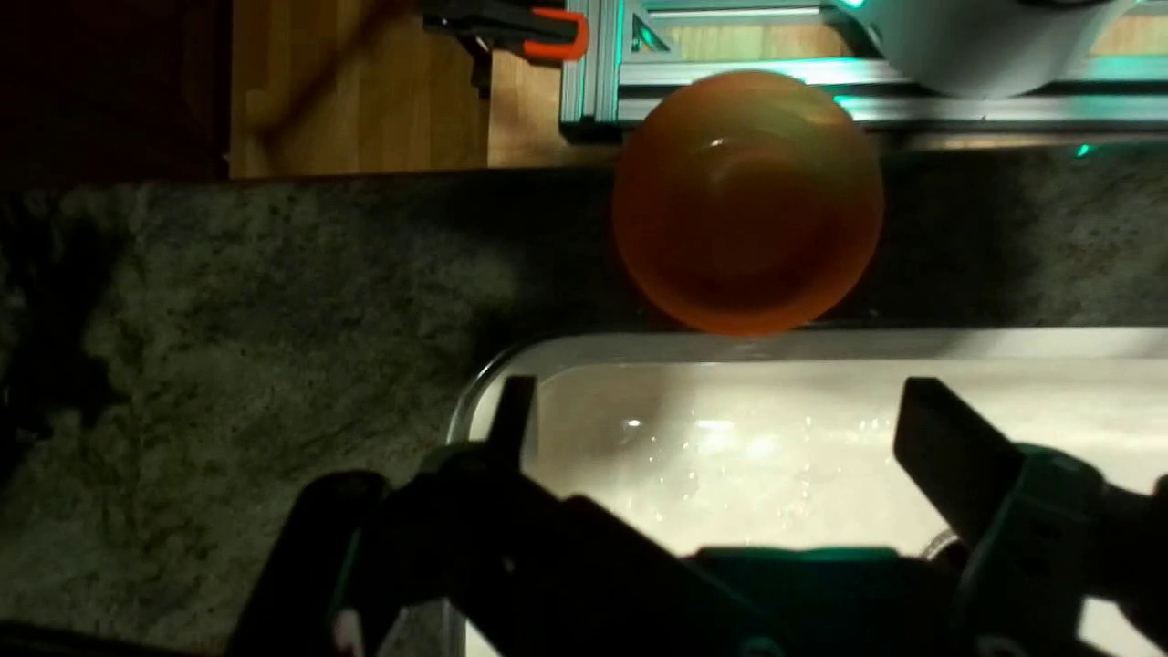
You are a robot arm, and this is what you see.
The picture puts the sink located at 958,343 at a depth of 340 mm.
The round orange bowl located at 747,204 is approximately 119 mm in width.
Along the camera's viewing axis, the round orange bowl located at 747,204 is 342 mm out.
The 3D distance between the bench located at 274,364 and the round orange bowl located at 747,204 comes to 282 mm.
